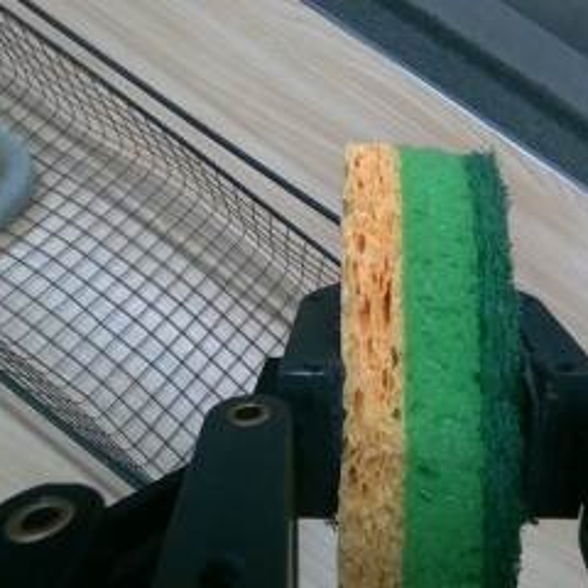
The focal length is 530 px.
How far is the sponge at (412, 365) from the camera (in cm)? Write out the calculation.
Real size ~ 2.5 cm
Edges: (346, 365), (518, 365)
Size in pixels = 518 - 346 = 172 px
Depth = focal length * real size / size in pixels = 530 * 2.5 / 172 = 7.7 cm
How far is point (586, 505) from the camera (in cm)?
7.4
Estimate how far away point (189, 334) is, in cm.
32.7
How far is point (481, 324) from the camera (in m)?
0.077
